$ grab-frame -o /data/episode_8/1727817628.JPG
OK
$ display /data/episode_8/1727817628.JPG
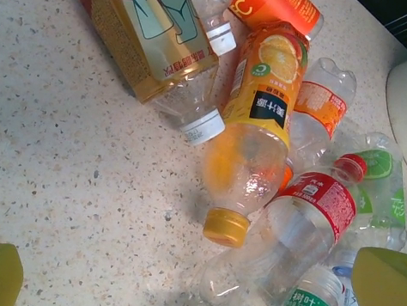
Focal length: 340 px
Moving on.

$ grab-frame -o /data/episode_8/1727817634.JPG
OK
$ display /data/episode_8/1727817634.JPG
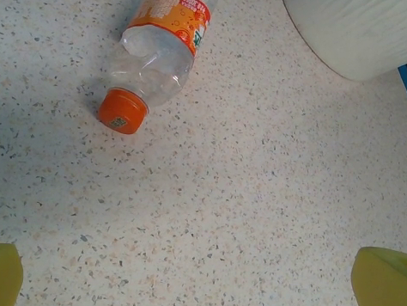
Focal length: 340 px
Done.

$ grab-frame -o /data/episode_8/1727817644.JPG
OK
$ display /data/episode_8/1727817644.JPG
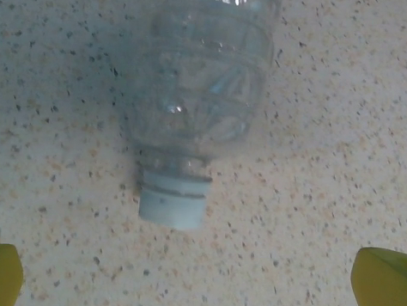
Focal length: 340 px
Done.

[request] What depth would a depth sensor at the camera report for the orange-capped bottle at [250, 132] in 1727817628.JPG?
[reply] 24.8 cm.
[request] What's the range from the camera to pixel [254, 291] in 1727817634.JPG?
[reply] 27.0 cm.
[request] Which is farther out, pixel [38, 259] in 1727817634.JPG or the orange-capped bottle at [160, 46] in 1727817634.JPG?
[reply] The orange-capped bottle at [160, 46] in 1727817634.JPG.
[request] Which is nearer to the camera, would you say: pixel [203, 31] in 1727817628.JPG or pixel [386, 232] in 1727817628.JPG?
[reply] Pixel [203, 31] in 1727817628.JPG.
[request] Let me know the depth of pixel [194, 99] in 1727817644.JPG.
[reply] 13.2 cm.
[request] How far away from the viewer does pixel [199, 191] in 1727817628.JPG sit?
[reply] 27.6 cm.
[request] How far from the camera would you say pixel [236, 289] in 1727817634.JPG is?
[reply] 26.0 cm.
